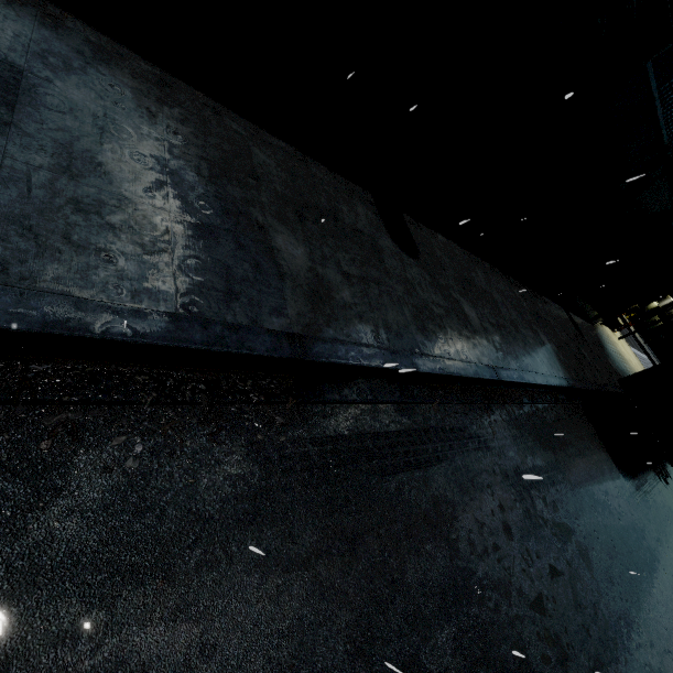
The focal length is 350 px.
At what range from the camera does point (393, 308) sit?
576 centimetres

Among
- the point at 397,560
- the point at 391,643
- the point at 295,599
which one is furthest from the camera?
the point at 397,560

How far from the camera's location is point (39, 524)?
2.09 m

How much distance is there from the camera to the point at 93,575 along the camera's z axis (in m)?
2.12

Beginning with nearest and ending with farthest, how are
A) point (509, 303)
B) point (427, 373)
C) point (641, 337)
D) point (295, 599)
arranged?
1. point (295, 599)
2. point (427, 373)
3. point (509, 303)
4. point (641, 337)

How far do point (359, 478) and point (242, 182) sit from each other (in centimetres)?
406

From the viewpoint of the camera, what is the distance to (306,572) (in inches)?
116

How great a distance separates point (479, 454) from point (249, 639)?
4402 mm

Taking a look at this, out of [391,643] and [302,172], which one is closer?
[391,643]

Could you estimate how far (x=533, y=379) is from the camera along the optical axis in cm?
851

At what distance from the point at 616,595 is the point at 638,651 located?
2.51ft

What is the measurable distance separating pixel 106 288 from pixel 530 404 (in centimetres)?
872

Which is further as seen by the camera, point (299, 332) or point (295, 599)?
point (299, 332)

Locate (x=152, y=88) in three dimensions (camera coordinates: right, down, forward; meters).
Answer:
(-2.35, -3.16, 4.56)

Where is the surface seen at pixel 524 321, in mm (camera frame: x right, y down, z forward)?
(5841, -474, 10900)

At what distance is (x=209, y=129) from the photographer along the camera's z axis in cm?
493

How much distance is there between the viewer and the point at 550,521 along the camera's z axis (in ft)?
20.0

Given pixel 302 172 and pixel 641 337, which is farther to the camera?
pixel 641 337

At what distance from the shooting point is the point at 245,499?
293cm

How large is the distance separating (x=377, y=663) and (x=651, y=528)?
10.9 metres

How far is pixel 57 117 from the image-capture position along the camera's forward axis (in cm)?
336

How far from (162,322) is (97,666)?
221 centimetres

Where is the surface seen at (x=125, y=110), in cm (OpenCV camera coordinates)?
(-238, -254, 401)
